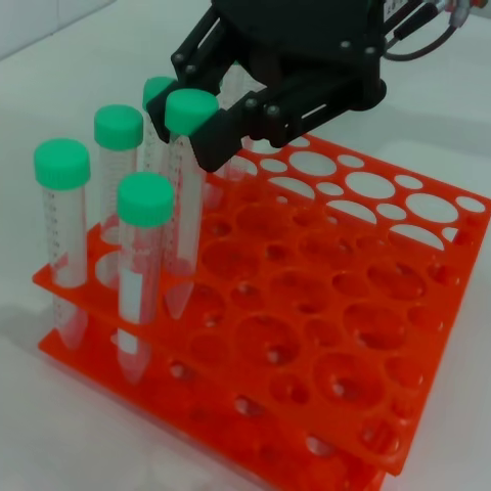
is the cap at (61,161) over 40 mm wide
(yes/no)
no
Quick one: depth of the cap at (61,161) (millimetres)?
228 mm.
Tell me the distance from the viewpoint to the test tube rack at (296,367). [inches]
It's roughly 9.6 in from the lens.
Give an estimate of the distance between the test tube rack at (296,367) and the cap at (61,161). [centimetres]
Somewhere around 11.9 cm.
